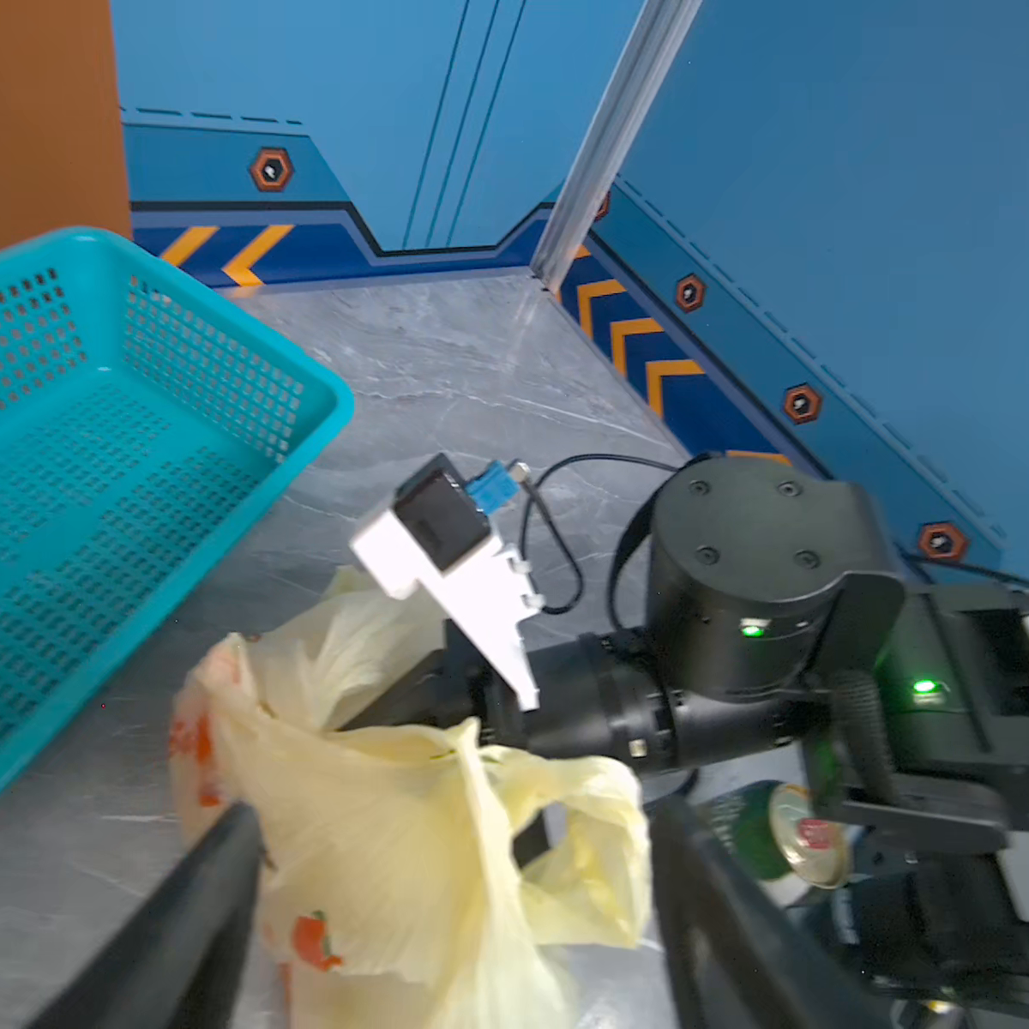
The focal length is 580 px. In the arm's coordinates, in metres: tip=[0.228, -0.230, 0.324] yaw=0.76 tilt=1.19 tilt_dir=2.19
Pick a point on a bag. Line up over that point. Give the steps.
Bag: pixel (406, 919)
Where the gripper would land: (319, 933)
Offset right in the picture ~ 0.024 m
Offset up in the picture ~ 0.002 m
Picture right, in the arm's axes = (cos(yaw), sin(yaw)) = (cos(0.76), sin(0.76)) = (0.725, 0.689)
Picture up, in the arm's axes = (-sin(yaw), cos(yaw)) = (-0.689, 0.725)
Move = offset right * picture right + offset up * picture up = 0.024 * (0.725, 0.689) + 0.002 * (-0.689, 0.725) = (0.016, 0.018) m
New position = tip + move = (0.228, -0.230) + (0.016, 0.018) = (0.244, -0.212) m
Distance to move = sqrt(0.016**2 + 0.018**2) = 0.024 m
Lined up to begin with (within 0.02 m)? 0.024 >= 0.02, so no
